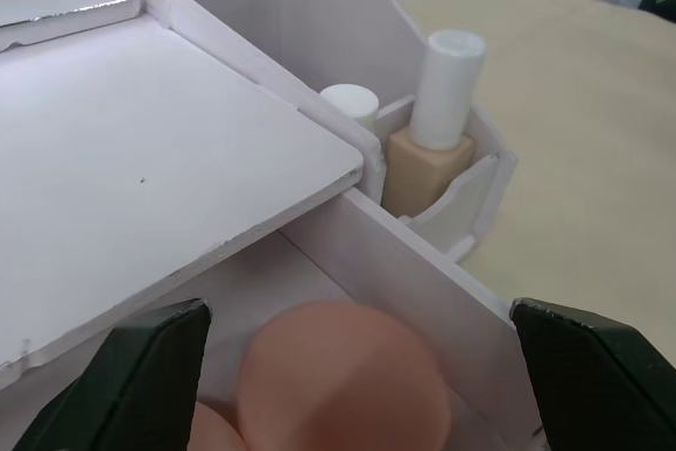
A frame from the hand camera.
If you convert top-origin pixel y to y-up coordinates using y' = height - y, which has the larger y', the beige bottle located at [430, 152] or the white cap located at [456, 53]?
the white cap
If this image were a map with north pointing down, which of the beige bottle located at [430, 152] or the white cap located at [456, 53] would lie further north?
the beige bottle
